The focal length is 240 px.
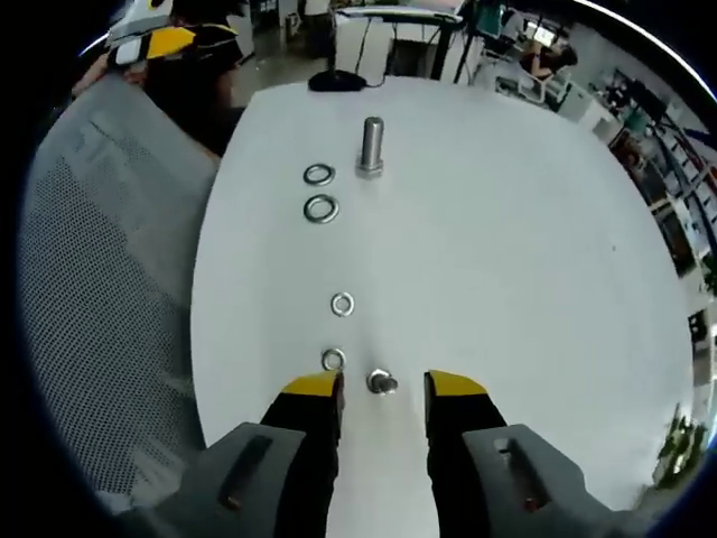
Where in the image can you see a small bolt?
(381, 382)

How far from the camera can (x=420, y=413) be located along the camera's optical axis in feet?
0.51

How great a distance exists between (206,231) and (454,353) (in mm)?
273

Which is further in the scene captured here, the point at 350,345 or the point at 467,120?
the point at 467,120

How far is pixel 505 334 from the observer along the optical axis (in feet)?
0.60

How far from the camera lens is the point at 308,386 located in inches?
3.59

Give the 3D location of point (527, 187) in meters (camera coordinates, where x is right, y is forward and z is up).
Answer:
(0.217, 0.272, 0.114)

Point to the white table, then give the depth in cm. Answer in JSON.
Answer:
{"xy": [515, 248], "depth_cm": 22.5}

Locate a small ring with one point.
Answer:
(332,360)

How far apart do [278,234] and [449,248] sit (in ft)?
0.54

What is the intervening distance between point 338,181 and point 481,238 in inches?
6.41

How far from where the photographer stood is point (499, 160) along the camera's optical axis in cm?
29.0

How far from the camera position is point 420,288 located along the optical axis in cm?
19.8

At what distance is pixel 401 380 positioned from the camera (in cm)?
16.5

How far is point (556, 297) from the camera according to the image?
0.667 feet

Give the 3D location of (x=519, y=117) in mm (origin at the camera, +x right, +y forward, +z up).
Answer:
(338, 391, 352)

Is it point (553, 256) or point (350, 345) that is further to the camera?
point (553, 256)

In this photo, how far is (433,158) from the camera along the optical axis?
0.27 metres

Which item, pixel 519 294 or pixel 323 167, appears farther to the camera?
pixel 323 167

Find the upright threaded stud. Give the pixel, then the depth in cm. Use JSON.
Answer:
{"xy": [371, 148], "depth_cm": 21.5}

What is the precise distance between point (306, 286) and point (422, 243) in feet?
0.37
